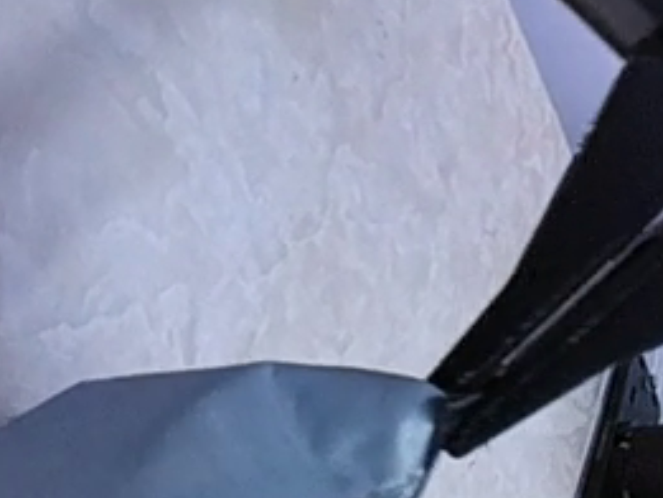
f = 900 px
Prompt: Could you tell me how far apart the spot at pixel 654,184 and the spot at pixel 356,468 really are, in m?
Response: 0.065 metres

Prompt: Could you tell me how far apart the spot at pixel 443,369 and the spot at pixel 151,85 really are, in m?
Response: 0.147 metres

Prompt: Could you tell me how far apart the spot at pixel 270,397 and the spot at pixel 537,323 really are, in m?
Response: 0.046 metres

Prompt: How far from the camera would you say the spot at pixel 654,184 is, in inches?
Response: 5.4 inches

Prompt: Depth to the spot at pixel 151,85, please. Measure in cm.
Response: 26.2 centimetres

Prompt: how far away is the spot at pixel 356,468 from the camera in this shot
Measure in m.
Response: 0.136 metres

